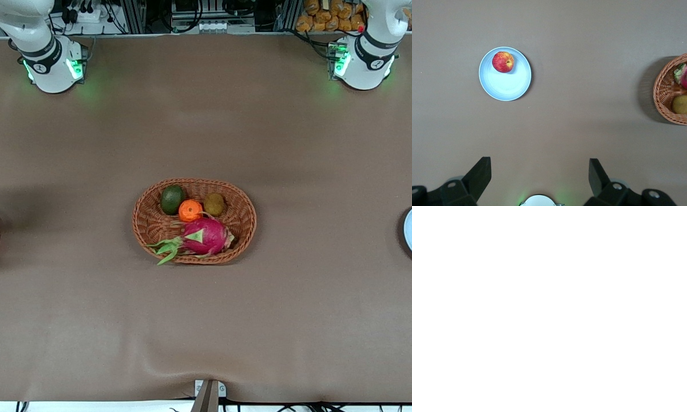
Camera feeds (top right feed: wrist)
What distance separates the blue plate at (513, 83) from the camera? approx. 25.1 inches
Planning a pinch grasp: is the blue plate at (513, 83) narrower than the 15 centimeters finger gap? no
